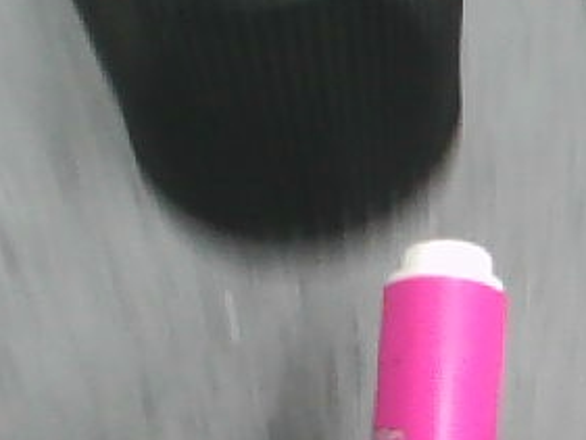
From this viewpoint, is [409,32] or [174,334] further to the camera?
[174,334]

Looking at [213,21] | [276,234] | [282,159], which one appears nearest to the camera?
[213,21]

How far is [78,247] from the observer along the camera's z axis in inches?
9.79

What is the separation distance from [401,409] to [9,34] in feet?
0.639

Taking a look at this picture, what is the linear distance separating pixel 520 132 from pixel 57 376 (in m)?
0.121

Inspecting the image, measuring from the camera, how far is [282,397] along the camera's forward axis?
0.228 meters

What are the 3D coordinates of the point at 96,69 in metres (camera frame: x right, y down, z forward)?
(-0.048, -0.037, 0.269)

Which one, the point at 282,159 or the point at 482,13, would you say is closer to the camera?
the point at 282,159

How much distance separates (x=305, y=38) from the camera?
0.593 feet

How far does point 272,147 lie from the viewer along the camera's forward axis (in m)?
0.213

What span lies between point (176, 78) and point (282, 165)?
0.107ft

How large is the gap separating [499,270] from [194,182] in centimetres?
7.2

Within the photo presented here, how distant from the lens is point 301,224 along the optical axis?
236mm

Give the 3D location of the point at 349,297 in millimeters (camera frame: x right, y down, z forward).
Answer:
(13, 18, 235)

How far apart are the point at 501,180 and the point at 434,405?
13.9 cm

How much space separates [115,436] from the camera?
9.00 inches

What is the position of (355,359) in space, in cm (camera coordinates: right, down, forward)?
(1.4, 3.1, 22.9)

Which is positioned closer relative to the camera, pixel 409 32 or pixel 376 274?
pixel 409 32

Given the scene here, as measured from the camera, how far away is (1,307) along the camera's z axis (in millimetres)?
245

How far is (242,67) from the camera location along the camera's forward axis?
18.8 cm

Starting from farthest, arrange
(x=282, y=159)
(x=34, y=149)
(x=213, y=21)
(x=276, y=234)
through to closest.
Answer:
(x=34, y=149) → (x=276, y=234) → (x=282, y=159) → (x=213, y=21)

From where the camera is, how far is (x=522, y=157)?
245 mm

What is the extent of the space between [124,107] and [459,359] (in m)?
0.139
